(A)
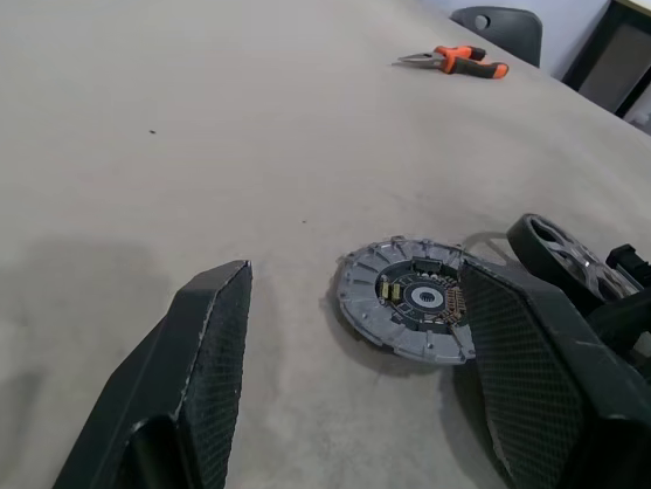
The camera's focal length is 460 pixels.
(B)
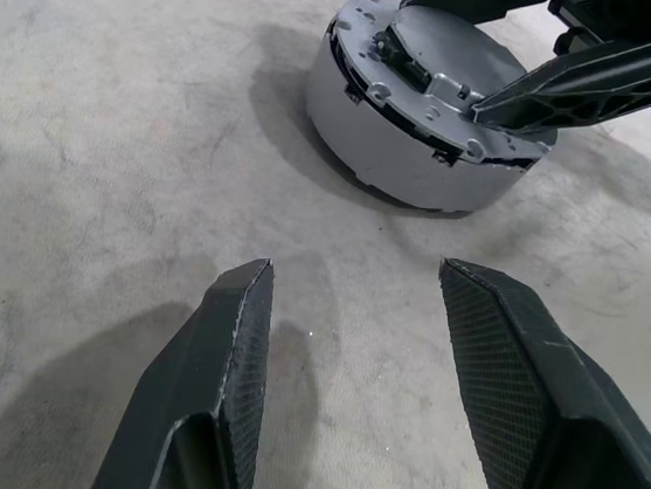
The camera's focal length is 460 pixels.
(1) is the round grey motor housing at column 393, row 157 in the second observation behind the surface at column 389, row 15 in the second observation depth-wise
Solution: no
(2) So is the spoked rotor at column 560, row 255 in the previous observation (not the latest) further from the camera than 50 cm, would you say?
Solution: no
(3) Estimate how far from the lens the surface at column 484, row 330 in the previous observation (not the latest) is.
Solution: 9.5 cm
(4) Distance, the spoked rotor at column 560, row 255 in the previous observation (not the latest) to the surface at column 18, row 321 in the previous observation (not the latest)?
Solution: 25.4 cm
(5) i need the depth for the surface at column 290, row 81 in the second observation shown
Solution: 18.4 cm
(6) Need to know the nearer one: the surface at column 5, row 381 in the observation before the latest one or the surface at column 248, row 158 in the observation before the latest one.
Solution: the surface at column 5, row 381 in the observation before the latest one
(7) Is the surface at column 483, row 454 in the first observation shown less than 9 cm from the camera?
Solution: no
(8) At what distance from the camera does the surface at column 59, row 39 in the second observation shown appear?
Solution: 15.1 cm
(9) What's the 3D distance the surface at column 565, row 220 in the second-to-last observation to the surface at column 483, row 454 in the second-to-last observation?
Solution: 21.2 cm
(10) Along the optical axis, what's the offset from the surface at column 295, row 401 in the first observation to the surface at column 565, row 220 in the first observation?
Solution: 15.6 cm
